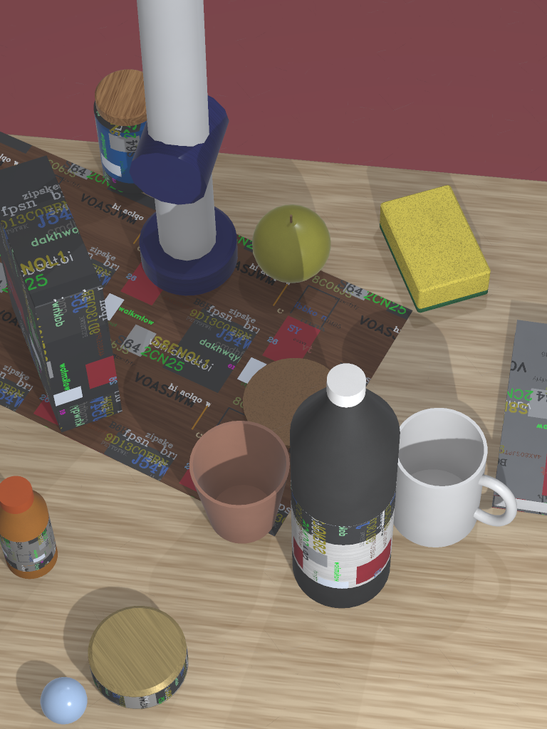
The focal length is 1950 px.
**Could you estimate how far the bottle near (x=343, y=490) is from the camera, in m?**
1.54

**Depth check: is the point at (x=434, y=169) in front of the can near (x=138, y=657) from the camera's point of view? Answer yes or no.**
no

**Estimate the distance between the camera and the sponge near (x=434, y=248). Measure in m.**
1.89

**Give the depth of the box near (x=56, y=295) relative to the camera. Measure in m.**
1.66

